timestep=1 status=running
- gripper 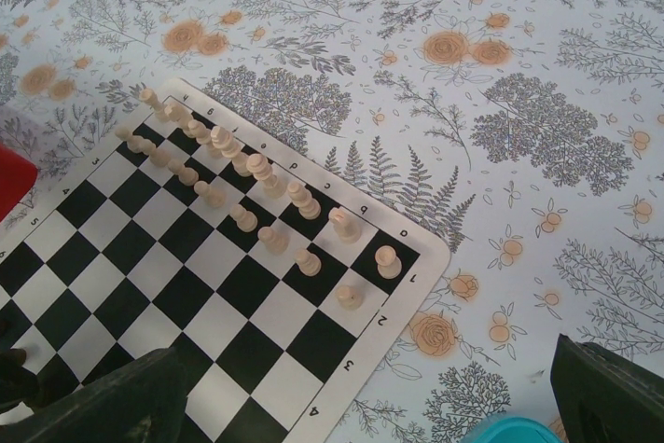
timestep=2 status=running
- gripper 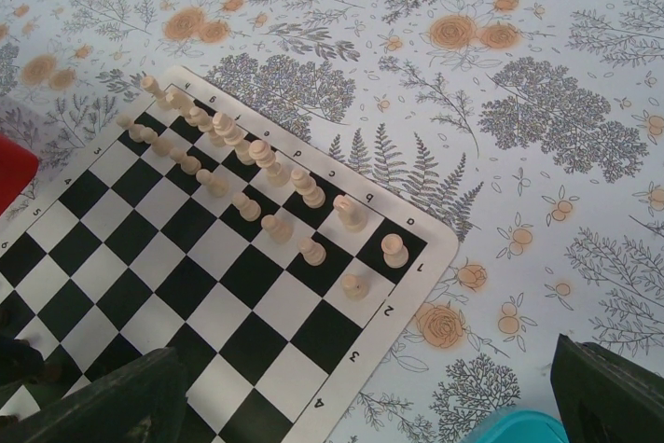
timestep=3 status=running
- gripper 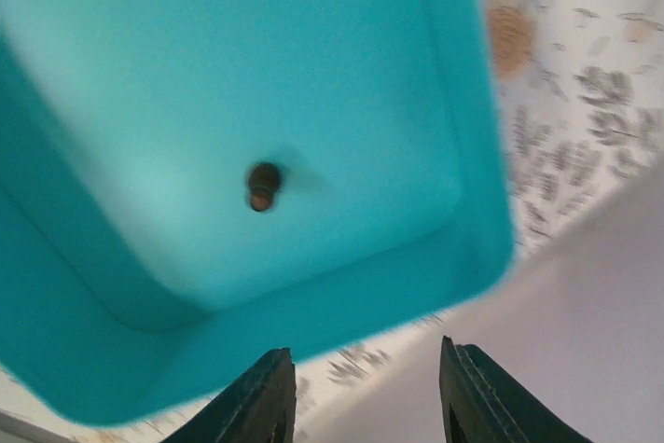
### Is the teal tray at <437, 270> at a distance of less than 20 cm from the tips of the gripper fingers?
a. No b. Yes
b

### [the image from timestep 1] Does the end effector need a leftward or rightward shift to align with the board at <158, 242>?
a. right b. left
b

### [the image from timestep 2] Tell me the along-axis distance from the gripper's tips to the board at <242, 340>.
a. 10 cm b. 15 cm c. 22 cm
b

